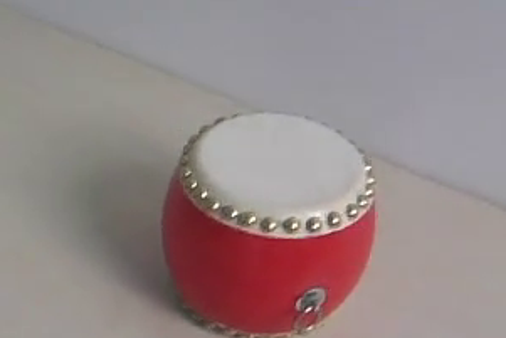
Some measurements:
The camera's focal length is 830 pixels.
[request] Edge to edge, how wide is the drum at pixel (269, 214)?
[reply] 12.9 cm
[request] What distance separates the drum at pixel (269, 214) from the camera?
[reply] 47.7 cm
